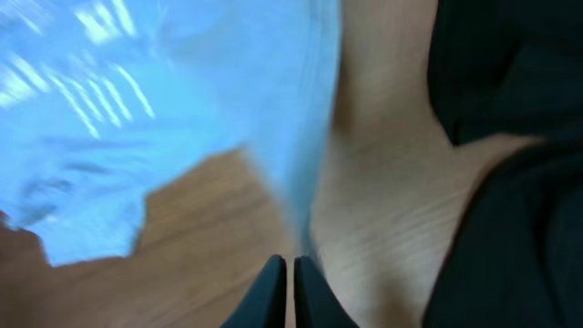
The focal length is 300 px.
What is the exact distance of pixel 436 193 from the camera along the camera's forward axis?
341 mm

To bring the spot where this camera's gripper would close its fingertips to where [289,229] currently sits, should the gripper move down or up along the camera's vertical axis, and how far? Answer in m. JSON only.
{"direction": "down", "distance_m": 0.051}

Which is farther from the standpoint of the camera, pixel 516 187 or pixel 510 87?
pixel 516 187

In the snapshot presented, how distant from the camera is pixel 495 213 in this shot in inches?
12.93

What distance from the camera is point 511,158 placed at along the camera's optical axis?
31.7cm

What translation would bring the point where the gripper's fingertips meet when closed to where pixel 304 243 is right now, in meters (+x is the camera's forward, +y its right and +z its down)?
(0.291, 0.021, 0.071)

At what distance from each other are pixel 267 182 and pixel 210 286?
185 millimetres

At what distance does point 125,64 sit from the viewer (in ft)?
1.228

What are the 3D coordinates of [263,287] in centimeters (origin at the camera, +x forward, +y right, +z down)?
(7.0, -0.6, 3.0)

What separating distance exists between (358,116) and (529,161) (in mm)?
185

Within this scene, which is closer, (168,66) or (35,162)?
(168,66)

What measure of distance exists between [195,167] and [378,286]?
0.285 meters

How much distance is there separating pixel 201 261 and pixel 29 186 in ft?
0.959

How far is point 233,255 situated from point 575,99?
42.1 centimetres

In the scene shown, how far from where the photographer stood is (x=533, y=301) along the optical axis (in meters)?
0.343

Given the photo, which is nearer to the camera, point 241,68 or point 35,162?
point 241,68

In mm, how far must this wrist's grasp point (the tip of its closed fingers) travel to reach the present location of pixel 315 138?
267

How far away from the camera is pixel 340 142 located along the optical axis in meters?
0.348

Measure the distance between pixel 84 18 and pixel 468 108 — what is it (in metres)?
0.467

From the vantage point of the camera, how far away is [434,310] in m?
0.371

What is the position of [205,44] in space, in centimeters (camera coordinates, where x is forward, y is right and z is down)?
(35.0, -9.9, -14.1)

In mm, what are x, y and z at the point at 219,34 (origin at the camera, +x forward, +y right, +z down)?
(345, -82, -151)

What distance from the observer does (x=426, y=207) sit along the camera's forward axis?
0.347 m

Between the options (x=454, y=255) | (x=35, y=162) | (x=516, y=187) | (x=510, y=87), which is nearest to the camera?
(x=510, y=87)

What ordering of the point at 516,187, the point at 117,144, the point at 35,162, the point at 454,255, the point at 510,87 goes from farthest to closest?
1. the point at 35,162
2. the point at 117,144
3. the point at 454,255
4. the point at 516,187
5. the point at 510,87

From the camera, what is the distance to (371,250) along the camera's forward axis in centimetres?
37.1

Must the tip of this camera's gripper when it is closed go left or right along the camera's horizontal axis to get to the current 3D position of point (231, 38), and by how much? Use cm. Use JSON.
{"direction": "left", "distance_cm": 6.6}
